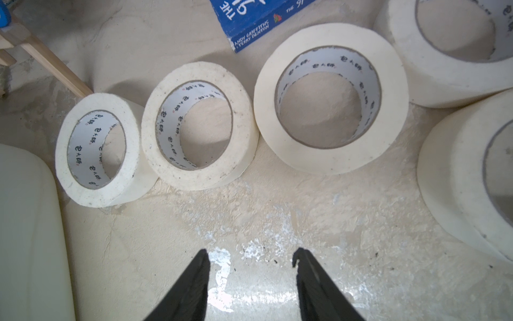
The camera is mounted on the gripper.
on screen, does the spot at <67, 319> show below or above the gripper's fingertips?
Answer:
below
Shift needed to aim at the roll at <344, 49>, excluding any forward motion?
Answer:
right: 7.3 cm, up: 9.7 cm
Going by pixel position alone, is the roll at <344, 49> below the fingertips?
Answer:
no
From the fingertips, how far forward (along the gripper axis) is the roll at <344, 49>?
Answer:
10.6 cm
